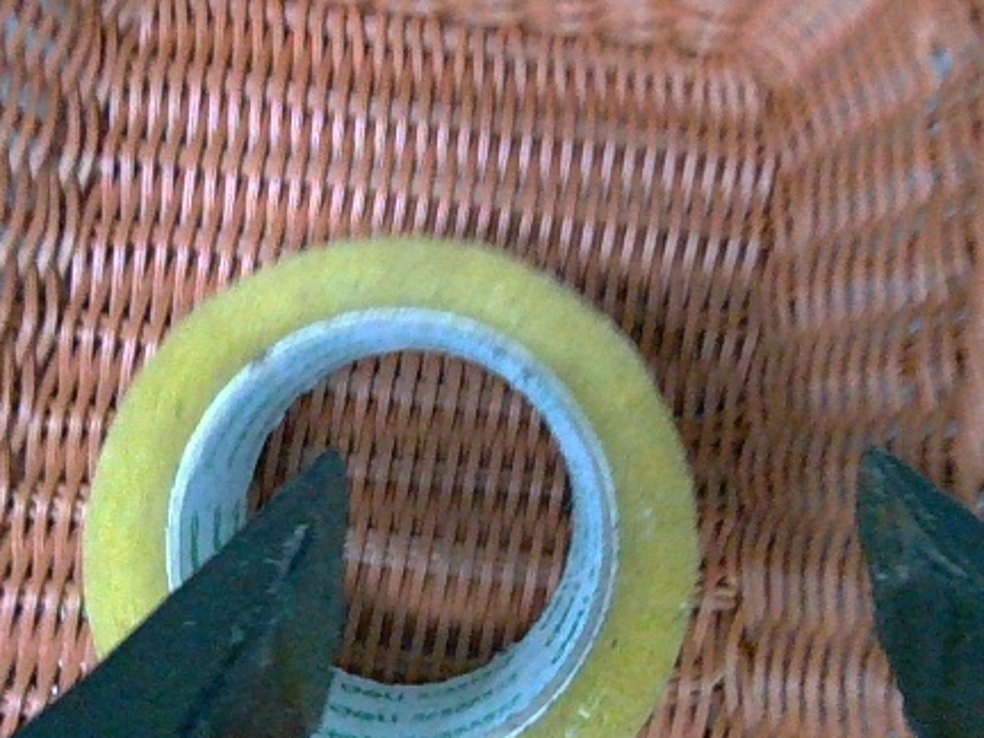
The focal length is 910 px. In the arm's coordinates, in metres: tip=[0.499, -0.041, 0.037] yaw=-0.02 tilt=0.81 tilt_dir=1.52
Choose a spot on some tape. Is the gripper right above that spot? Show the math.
Tape: pixel (534, 725)
Going straight down, the gripper lands at: (523, 503)
Offset right in the picture ≈ 0.000 m
Offset up in the picture ≈ -0.039 m
Picture right, in the arm's axes = (cos(yaw), sin(yaw)) = (cos(-0.02), sin(-0.02)) = (1.000, -0.020)
Picture up, in the arm's axes = (-sin(yaw), cos(yaw)) = (0.020, 1.000)
Move = offset right * picture right + offset up * picture up = 0.000 * (1.000, -0.020) + (-0.039) * (0.020, 1.000) = (-0.001, -0.039) m
New position = tip + move = (0.499, -0.041) + (-0.001, -0.039) = (0.498, -0.080) m
Length of the move = sqrt((-0.001)^2 + (-0.039)^2) = 0.039 m
Lined up (within 0.02 m)? 0.039 >= 0.02, so no
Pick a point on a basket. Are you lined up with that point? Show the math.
Basket: pixel (187, 1)
Going straight down, the gripper lands at: (523, 503)
Offset right in the picture ≈ -0.090 m
Offset up in the picture ≈ 0.124 m
Picture right, in the arm's axes = (cos(yaw), sin(yaw)) = (cos(-0.02), sin(-0.02)) = (1.000, -0.020)
Picture up, in the arm's axes = (-sin(yaw), cos(yaw)) = (0.020, 1.000)
Move = offset right * picture right + offset up * picture up = -0.090 * (1.000, -0.020) + 0.124 * (0.020, 1.000) = (-0.088, 0.126) m
New position = tip + move = (0.499, -0.041) + (-0.088, 0.126) = (0.411, 0.085) m
Length of the move = sqrt((-0.088)^2 + 0.126^2) = 0.154 m
Lined up (within 0.02 m)? 0.154 >= 0.02, so no
